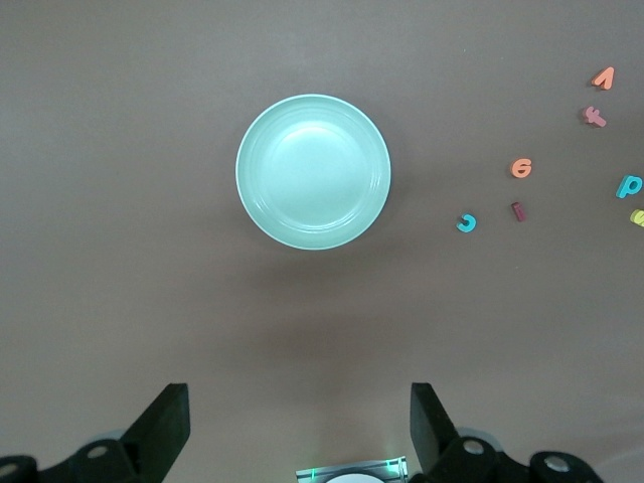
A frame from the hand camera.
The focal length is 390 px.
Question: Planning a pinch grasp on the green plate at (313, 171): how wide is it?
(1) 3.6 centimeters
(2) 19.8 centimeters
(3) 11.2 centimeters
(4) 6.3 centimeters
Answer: (2) 19.8 centimeters

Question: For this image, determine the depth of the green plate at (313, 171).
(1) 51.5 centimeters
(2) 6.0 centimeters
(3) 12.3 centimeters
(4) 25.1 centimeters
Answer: (1) 51.5 centimeters

